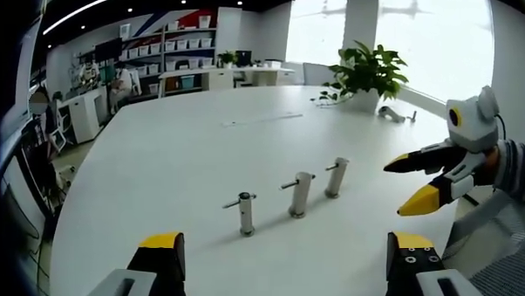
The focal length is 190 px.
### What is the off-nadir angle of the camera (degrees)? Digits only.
62

